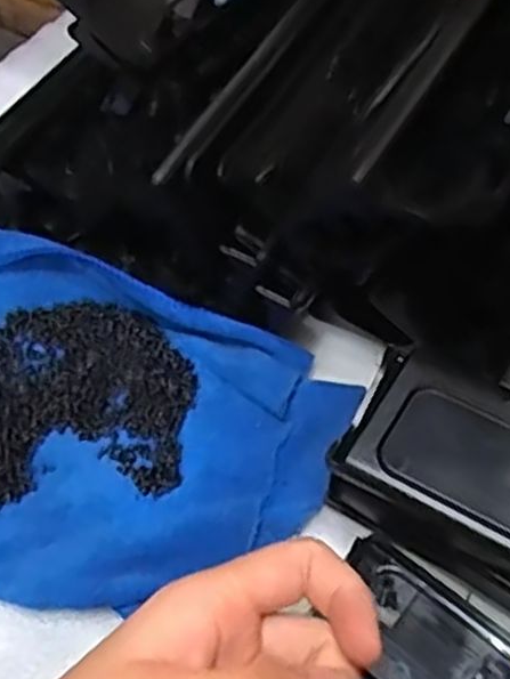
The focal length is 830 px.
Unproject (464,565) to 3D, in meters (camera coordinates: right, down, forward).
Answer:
(0.084, 0.090, 0.333)

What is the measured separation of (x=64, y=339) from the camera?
1.355 feet

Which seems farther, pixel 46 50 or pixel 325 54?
pixel 46 50

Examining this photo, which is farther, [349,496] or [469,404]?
[349,496]

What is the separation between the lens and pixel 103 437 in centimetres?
38.4

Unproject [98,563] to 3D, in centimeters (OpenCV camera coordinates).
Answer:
(-6.1, 8.8, 34.1)

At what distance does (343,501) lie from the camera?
1.150ft

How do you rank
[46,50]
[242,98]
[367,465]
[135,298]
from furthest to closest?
[46,50], [135,298], [242,98], [367,465]

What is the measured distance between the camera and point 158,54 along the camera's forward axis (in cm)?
36.1

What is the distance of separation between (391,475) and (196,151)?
0.150m

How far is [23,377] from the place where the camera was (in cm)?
40.2

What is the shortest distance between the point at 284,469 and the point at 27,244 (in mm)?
171

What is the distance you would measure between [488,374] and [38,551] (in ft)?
0.673

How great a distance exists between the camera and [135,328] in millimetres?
414

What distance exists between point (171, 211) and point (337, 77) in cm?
10.4

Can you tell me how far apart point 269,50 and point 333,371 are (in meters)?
0.151

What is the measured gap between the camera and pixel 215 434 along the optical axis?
0.375 metres

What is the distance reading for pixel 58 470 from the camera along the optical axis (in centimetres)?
37.6

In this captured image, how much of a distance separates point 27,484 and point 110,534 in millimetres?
47

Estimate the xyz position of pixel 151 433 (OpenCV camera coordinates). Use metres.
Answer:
(-0.046, 0.042, 0.382)

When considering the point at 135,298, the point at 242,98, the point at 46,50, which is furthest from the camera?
the point at 46,50

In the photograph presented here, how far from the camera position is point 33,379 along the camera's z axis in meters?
0.401

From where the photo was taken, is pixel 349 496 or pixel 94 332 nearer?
pixel 349 496
